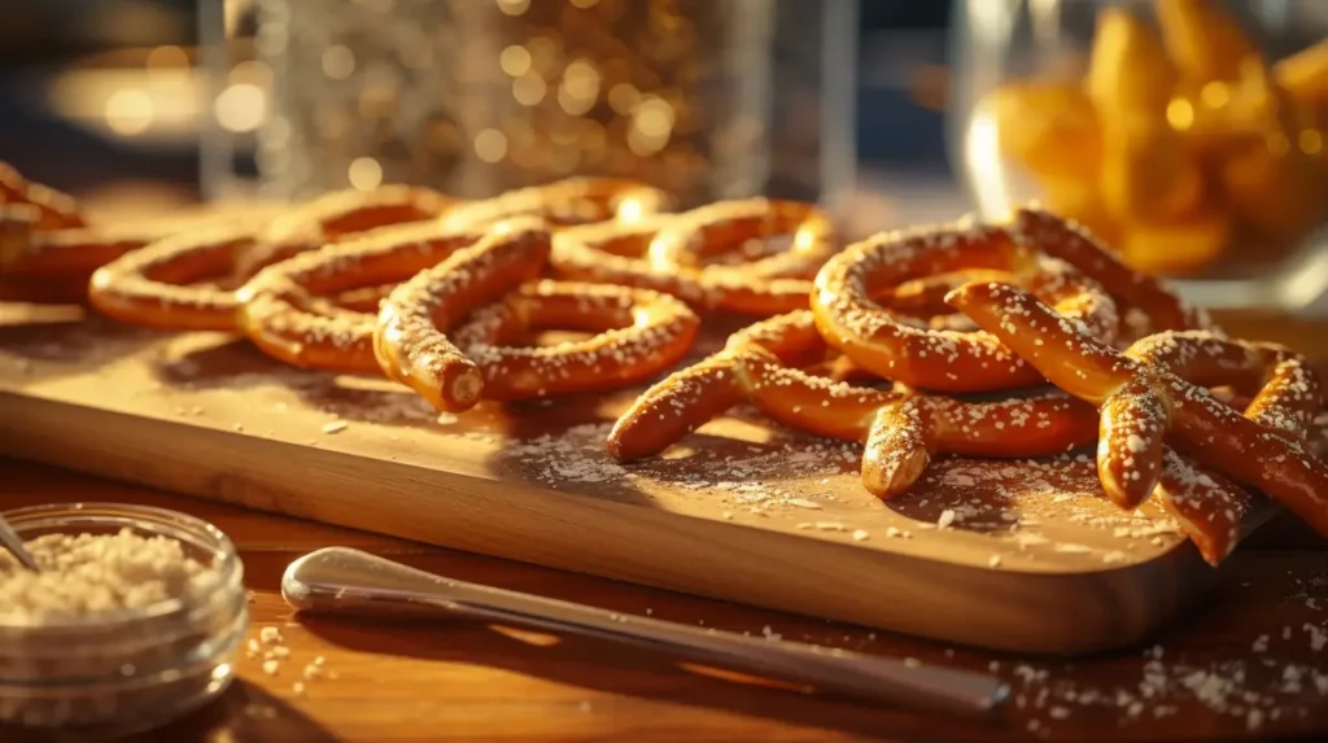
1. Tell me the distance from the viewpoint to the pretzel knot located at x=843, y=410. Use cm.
51.4 cm
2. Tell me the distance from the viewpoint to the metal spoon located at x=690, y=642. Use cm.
44.3 cm
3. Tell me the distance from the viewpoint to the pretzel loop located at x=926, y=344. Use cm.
52.2 cm
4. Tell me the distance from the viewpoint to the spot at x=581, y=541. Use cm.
48.9 cm
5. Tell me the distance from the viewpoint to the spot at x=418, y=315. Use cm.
54.0 cm
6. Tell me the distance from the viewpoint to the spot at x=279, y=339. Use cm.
56.9 cm
